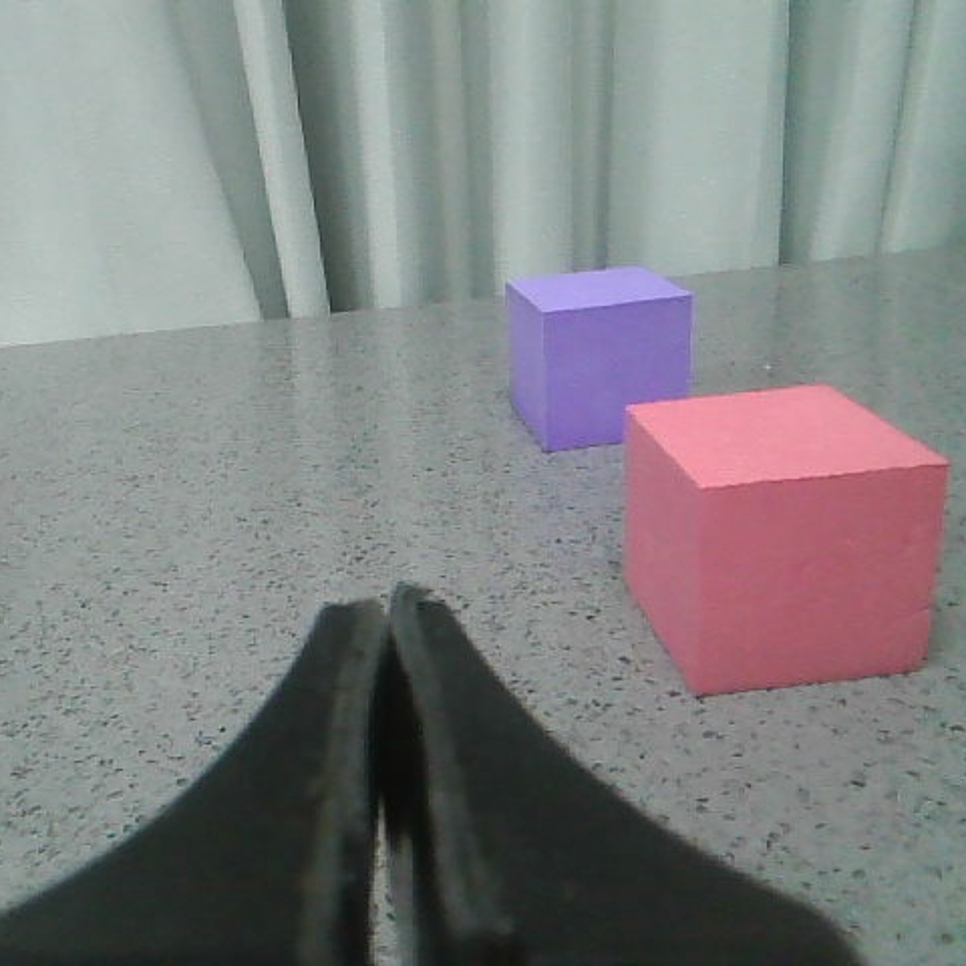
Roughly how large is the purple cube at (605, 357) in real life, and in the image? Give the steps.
Real span ≈ 7.5 cm
Endpoints: (512, 362), (689, 354)
Span in pixels = √((689 − 512)² + (362 − 354)²) = 177 px
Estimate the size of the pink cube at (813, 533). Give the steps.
Real span ≈ 8.3 cm
Endpoints: (626, 553), (941, 521)
Span in pixels = √((941 − 626)² + (553 − 521)²) = 317 px
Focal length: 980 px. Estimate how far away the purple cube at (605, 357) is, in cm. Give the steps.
Distance from the camera = focal length × real span / span in pixels = 980 × 7.5 / 177 = 41.5 cm
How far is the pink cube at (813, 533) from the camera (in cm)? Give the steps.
Distance from the camera = focal length × real span / span in pixels = 980 × 8.3 / 317 = 25.7 cm
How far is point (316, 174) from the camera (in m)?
0.642
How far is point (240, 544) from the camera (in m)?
0.352
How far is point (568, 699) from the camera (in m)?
0.253
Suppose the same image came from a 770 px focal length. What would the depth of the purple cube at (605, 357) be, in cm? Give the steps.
Distance from the camera = focal length × real span / span in pixels = 770 × 7.5 / 177 = 32.6 cm
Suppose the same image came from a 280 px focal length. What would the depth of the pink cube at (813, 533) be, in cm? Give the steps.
Distance from the camera = focal length × real span / span in pixels = 280 × 8.3 / 317 = 7.3 cm
